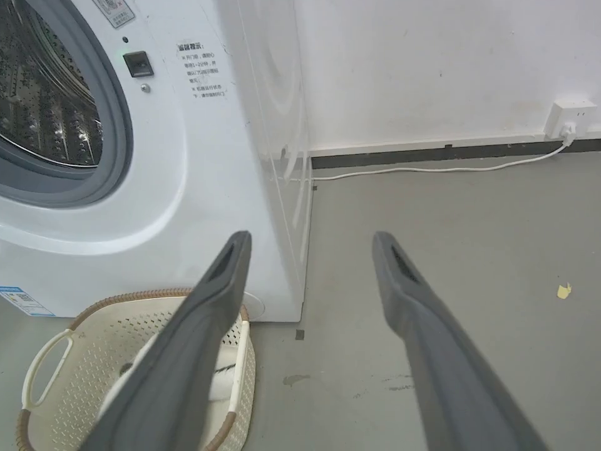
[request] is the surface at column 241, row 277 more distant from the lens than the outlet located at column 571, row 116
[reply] No.
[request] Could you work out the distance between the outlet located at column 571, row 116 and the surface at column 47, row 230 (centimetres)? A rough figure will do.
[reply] I get 115 cm.
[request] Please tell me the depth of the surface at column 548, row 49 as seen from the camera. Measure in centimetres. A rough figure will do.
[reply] 68 cm from the camera.
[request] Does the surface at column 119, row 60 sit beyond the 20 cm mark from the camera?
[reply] Yes.
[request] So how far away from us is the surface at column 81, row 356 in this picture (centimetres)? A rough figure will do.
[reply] Maybe 48 cm.
